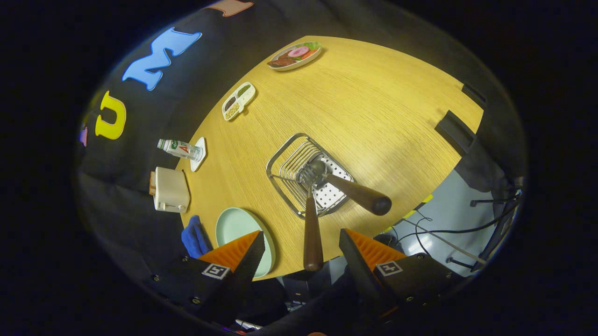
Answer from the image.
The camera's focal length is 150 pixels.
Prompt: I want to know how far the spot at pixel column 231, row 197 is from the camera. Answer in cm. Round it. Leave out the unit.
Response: 36

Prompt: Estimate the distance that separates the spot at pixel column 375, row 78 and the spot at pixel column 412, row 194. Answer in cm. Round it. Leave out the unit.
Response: 27

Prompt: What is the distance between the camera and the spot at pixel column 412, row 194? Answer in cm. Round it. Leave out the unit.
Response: 17

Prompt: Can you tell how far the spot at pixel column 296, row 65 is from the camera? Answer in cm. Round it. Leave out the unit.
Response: 35

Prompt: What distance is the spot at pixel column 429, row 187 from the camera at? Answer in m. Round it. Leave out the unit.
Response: 0.16

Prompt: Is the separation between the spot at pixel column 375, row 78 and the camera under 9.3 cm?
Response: no

